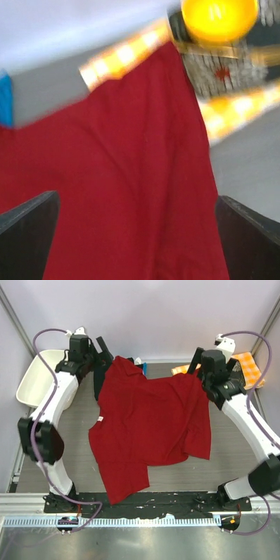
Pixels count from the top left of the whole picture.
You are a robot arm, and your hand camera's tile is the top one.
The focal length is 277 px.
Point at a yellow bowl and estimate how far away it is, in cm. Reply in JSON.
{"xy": [219, 15], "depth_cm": 42.7}
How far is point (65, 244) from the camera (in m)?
0.417
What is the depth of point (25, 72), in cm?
52.1
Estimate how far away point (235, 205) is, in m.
0.122
